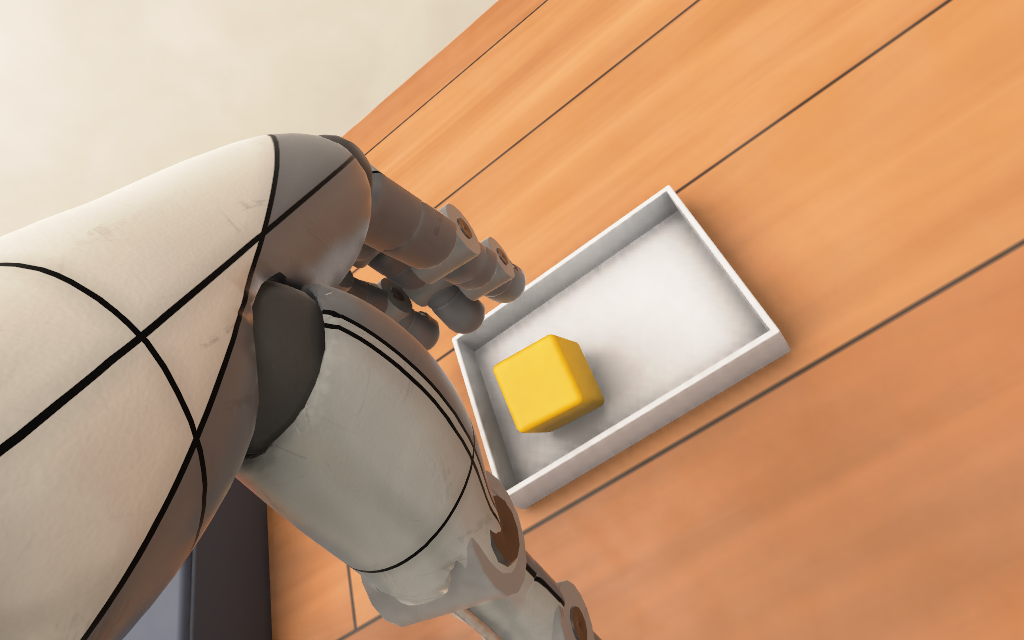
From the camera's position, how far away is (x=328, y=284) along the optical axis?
109mm

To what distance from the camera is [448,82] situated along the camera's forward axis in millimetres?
515

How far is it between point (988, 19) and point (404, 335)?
322 millimetres

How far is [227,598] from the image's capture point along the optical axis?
0.347m

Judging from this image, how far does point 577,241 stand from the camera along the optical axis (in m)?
0.361

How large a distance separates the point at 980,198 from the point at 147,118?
6.105 feet

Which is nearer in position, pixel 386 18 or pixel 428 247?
pixel 428 247

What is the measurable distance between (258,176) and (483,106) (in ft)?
1.307

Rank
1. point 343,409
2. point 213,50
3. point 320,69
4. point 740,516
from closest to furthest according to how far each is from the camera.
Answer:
point 343,409
point 740,516
point 213,50
point 320,69

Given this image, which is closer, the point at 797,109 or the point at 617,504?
the point at 617,504

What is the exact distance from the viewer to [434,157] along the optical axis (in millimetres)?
478

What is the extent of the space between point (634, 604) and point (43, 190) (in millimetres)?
2007

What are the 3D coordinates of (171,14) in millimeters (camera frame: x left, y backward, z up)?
(796, -1504, 715)

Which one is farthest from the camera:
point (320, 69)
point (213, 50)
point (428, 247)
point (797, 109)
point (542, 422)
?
point (320, 69)

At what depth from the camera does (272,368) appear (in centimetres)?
8.0

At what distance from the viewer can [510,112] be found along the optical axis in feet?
1.477

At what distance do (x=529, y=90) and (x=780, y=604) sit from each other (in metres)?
0.352

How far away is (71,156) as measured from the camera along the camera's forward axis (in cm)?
167.3

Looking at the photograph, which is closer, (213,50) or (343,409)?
(343,409)

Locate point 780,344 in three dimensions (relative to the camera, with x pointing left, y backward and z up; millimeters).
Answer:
(-108, -260, -10)

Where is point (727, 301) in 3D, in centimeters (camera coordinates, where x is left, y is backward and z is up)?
(-9.7, -28.9, 0.8)

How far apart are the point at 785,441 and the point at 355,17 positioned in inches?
65.83

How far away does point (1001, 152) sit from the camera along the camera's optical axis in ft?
0.837
